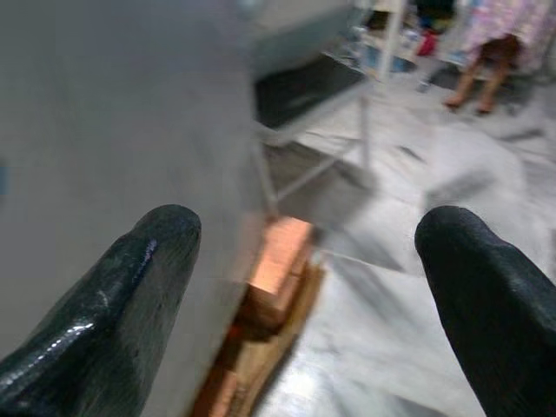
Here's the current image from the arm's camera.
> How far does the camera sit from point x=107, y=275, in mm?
64 mm
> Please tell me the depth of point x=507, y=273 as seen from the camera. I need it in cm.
6.8 cm
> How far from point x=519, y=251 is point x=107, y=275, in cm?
8.3 cm
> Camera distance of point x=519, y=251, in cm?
7.4 cm
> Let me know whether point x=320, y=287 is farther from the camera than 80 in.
Nope
